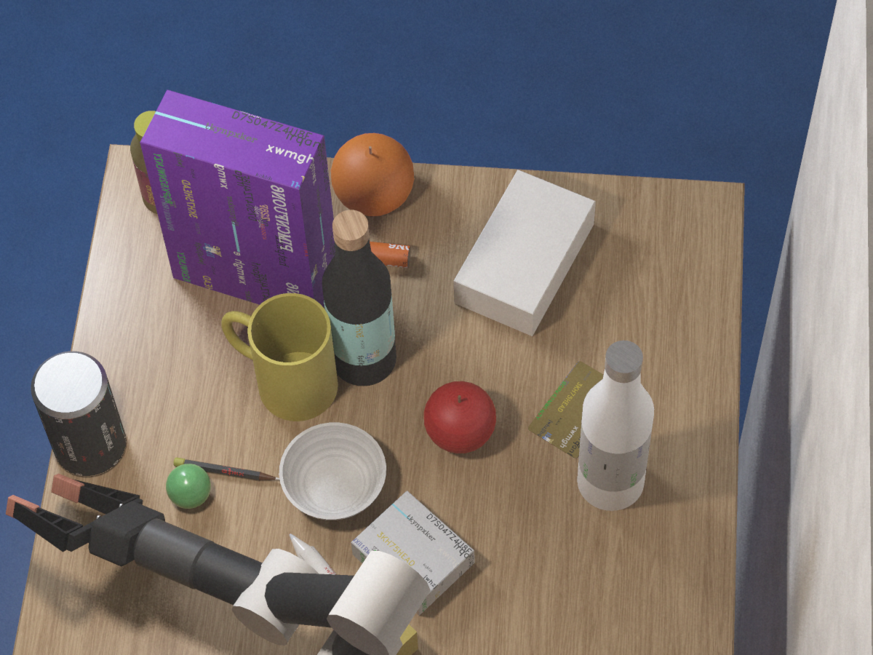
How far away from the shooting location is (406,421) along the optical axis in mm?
2021

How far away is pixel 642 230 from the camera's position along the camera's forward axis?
211.5cm

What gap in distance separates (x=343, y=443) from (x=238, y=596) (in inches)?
9.51

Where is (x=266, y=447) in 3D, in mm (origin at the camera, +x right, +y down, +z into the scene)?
(-154, 108, 2011)

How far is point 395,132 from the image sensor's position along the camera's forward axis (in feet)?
9.637

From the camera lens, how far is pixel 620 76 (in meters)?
2.973

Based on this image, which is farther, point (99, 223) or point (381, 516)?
point (99, 223)

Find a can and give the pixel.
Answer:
[78, 413]

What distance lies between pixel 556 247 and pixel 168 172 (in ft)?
1.225

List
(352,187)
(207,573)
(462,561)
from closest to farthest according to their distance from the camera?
(207,573), (462,561), (352,187)

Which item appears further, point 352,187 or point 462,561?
point 352,187

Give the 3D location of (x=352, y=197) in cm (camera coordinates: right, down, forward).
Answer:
(-7.9, -12.2, 208.3)

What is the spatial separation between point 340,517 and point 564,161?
42.16 inches

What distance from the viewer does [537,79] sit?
2.974 metres

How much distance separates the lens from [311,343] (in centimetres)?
203.4

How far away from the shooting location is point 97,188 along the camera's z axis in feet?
9.527

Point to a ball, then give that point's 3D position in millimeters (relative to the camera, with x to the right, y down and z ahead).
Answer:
[188, 486], at (-218, 140, 1951)

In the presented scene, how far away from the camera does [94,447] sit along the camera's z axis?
195.1cm

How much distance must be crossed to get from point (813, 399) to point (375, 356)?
0.393 meters
